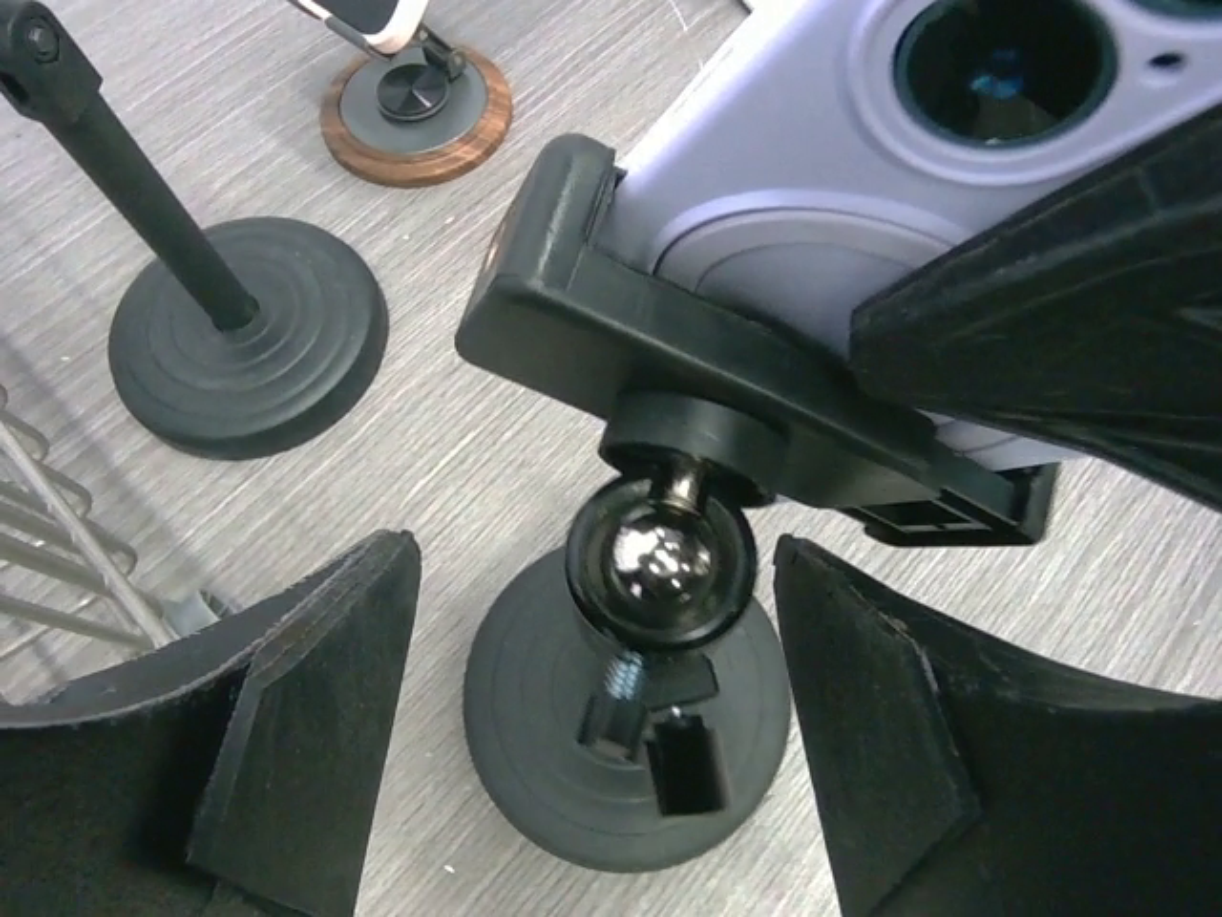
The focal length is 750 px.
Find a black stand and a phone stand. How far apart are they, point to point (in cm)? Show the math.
Black stand: at (249, 339), depth ~ 29.7 cm
Phone stand: at (417, 115), depth ~ 35.2 cm
Offset across the image ~ 12.6 cm
Depth offset = 35.2 - 29.7 = 5.5 cm
Distance = sqrt(offset across the image**2 + depth offset**2) = sqrt(12.6**2 + 5.5**2) = 13.7 cm
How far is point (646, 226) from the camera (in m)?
0.091
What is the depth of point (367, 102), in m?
0.358
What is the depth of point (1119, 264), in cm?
6.0
